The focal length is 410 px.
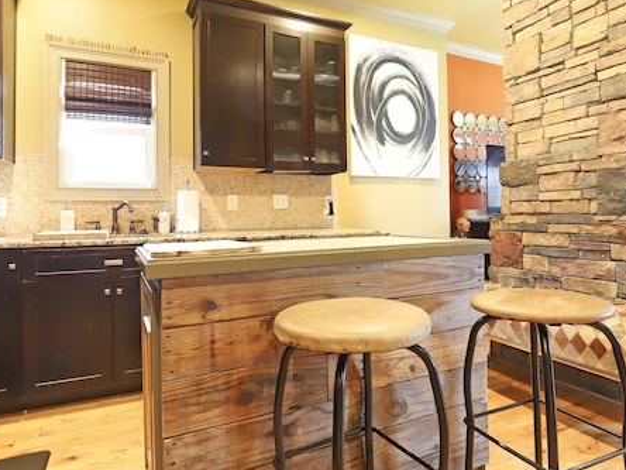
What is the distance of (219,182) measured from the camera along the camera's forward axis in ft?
10.6

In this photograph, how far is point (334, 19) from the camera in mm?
3570

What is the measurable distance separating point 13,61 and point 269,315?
8.61ft

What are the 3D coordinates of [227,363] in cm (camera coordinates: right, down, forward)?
(-24, 37, 120)

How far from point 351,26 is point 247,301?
3.02 meters

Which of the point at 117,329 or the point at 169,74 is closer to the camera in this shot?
the point at 117,329

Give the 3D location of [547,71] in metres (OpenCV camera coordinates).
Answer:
(1.51, -1.05, 2.57)

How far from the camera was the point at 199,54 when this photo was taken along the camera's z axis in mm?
2837

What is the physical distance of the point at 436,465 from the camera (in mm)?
1569

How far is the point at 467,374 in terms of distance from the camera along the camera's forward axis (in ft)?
4.67

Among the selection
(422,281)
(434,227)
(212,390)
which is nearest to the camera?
(212,390)

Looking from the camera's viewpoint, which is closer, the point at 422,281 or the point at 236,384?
the point at 236,384

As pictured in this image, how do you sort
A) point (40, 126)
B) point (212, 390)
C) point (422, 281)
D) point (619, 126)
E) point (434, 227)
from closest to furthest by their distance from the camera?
point (212, 390)
point (422, 281)
point (619, 126)
point (40, 126)
point (434, 227)

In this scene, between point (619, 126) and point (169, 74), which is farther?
point (169, 74)

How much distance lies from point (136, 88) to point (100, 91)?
231mm

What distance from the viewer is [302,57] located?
124 inches

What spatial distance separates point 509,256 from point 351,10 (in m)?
2.60

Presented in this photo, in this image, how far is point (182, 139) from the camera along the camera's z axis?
3.10m

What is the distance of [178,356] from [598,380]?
2330 mm

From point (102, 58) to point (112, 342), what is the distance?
6.31ft

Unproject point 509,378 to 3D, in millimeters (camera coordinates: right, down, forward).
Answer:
(1236, 897, 2598)

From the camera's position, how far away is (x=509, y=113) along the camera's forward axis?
285cm

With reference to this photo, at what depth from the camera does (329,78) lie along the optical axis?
130 inches
